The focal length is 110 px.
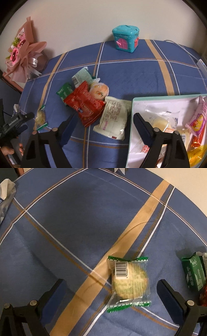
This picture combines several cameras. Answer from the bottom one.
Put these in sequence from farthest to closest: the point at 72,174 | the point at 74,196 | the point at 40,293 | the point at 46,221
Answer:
the point at 72,174 > the point at 74,196 > the point at 46,221 > the point at 40,293

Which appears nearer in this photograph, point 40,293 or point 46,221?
point 40,293

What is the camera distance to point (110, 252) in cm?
16.4

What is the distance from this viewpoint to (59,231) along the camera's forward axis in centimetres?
16.6

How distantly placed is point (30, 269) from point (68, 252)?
0.070m

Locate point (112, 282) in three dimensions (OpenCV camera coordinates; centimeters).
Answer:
(1.2, 3.9, 13.7)

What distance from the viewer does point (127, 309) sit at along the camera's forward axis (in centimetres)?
14.0

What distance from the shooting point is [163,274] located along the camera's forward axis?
161 mm

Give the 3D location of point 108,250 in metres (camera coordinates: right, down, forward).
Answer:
(0.007, -0.002, 0.164)

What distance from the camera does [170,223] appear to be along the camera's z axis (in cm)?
19.7

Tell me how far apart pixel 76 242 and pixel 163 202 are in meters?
0.226

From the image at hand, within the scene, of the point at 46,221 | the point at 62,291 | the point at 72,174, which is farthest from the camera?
the point at 72,174

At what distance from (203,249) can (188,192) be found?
8.26 inches

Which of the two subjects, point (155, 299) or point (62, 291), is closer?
point (62, 291)

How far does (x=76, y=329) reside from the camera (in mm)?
123

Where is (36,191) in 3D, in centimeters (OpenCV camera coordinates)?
(-16.7, -14.5, 19.3)

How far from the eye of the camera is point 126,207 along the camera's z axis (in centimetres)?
19.6

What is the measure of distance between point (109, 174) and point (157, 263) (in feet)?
0.820

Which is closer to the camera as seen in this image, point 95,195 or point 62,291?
point 62,291

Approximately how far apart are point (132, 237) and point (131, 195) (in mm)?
105

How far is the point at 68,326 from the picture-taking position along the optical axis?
123 mm

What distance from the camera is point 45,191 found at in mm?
194

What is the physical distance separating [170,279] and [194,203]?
313 mm
